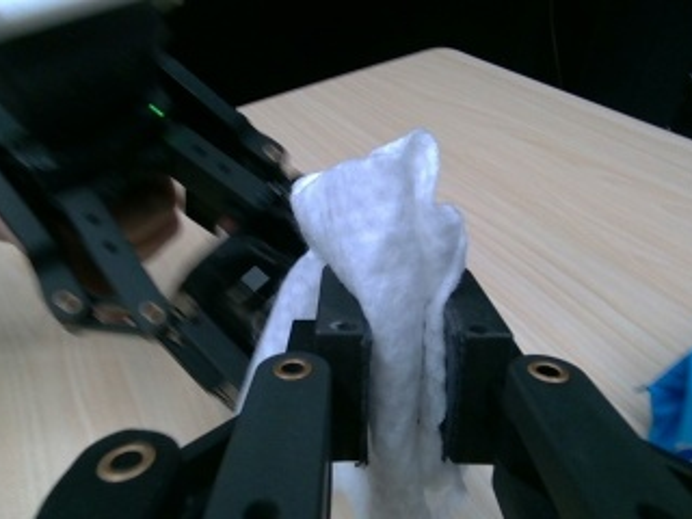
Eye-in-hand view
the crumpled white wipe at (383, 269) camera range: 0.084 m
the spot at (109, 24) camera range: 0.117 m
the spot at (197, 318) camera range: 0.140 m
